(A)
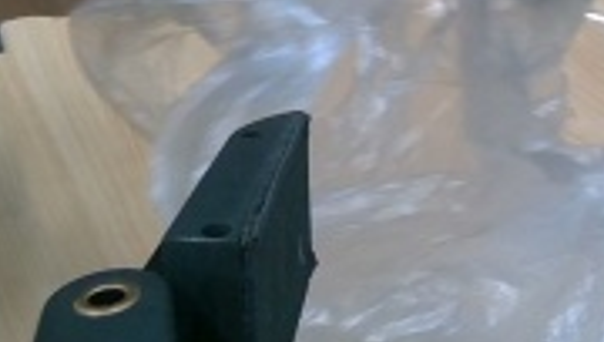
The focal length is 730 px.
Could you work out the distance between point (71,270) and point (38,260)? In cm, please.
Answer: 2.0 cm
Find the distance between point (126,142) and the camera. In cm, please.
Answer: 44.3 cm
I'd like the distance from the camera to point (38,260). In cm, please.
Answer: 38.7 cm
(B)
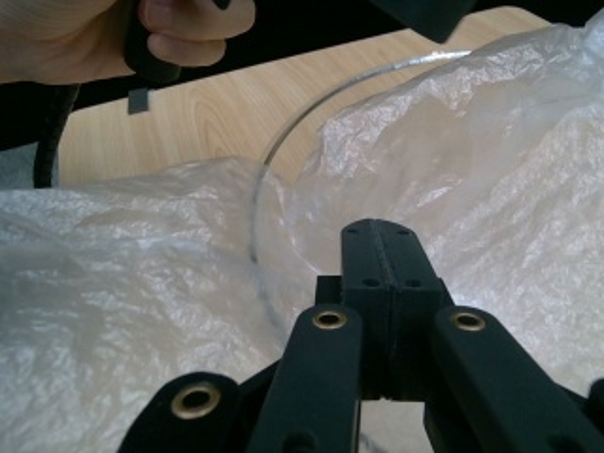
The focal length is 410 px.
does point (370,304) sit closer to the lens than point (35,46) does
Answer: yes
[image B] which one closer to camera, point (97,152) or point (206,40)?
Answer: point (206,40)
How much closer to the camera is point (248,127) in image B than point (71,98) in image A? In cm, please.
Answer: 6.5 cm
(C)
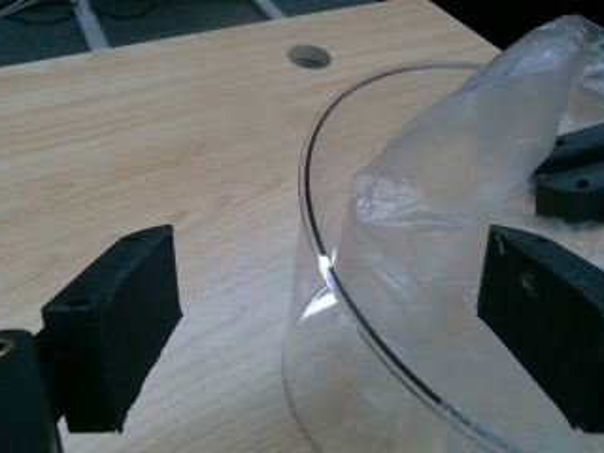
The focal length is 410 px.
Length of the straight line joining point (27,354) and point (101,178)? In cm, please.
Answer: 28.8 cm
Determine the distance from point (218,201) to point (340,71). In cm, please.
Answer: 23.1 cm
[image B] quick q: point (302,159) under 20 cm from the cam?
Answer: no
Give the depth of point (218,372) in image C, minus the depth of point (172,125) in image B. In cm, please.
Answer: -18.0 cm
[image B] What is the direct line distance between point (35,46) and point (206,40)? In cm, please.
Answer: 6.4 cm
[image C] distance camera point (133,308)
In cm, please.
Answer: 7.8 cm
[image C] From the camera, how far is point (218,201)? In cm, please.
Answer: 32.0 cm
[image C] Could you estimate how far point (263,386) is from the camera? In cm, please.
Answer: 24.2 cm
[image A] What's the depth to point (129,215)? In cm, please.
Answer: 40.3 cm
